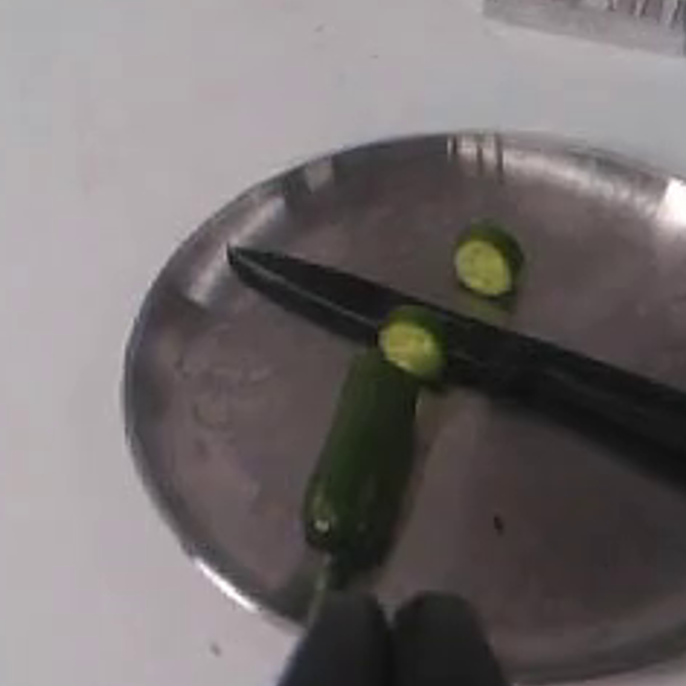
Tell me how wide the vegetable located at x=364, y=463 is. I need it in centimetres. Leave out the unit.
3.2
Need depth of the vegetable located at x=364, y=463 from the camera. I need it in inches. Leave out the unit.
18.3
